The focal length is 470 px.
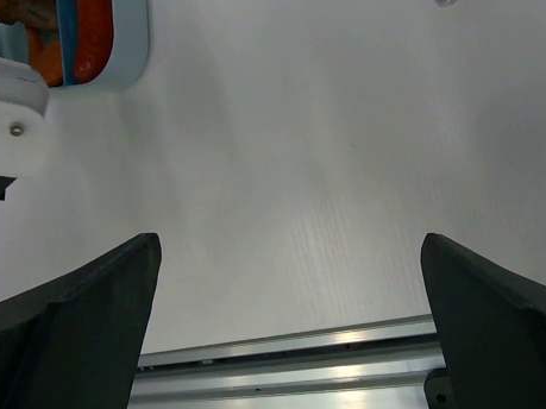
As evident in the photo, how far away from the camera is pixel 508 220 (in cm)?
27.5

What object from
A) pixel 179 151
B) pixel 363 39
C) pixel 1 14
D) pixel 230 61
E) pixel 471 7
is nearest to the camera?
pixel 471 7

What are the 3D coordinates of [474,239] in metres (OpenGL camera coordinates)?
(0.125, -0.022, -0.285)

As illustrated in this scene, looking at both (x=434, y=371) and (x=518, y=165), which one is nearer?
(x=518, y=165)

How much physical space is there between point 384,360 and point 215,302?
13.7 centimetres

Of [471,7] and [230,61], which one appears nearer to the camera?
[471,7]

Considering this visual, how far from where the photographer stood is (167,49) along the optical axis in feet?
1.192

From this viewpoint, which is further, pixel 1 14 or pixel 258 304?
pixel 1 14

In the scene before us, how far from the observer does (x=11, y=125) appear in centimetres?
19.5

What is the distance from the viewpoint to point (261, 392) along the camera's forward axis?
36.9cm

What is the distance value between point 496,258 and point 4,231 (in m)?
0.450

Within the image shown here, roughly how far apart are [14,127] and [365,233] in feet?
0.701

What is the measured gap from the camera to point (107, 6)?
35.8cm

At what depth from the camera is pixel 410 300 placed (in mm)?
308

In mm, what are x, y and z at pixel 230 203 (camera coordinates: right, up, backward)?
(-32, 1, -357)

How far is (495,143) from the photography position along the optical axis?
272 millimetres

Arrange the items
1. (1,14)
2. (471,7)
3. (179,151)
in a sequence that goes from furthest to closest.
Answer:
1. (1,14)
2. (179,151)
3. (471,7)

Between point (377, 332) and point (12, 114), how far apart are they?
25.3 cm

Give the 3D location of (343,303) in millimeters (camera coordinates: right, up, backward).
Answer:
(50, -70, -329)

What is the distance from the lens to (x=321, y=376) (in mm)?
343

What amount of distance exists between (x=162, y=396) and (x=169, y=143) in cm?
22.0

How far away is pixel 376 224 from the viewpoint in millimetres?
311

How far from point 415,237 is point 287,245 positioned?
0.092m
